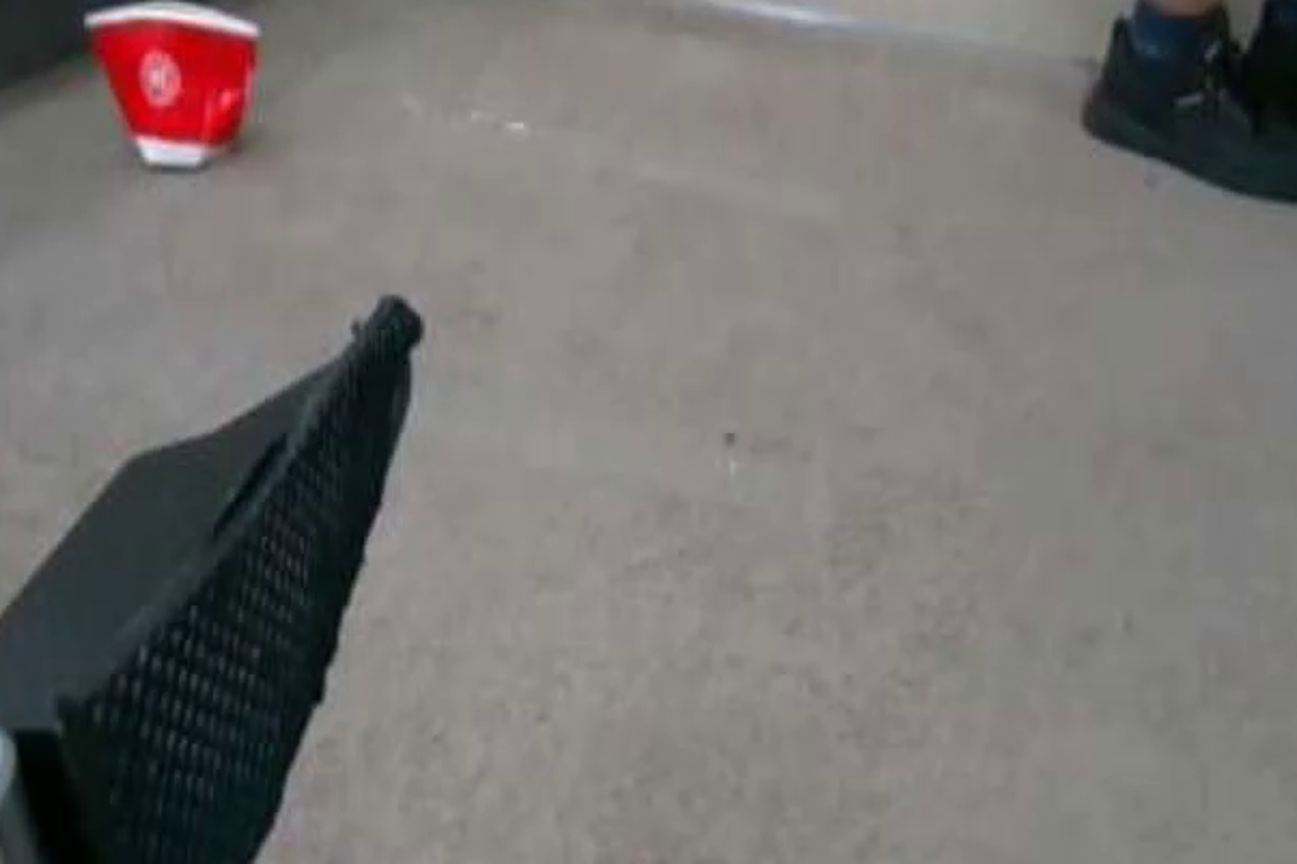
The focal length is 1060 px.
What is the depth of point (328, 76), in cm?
116.8
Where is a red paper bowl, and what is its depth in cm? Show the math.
Location: (182, 61)
Opposite edges: (108, 79), (251, 91)
Size in the image = sqrt((251 - 108)^2 + (91 - 79)^2) = 144 px
Real size: about 12.4 cm
Depth = focal length * real size / size in the image = 1060 * 12.4 / 144 = 91.3 cm
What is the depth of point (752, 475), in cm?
69.9
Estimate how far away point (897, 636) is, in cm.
59.6
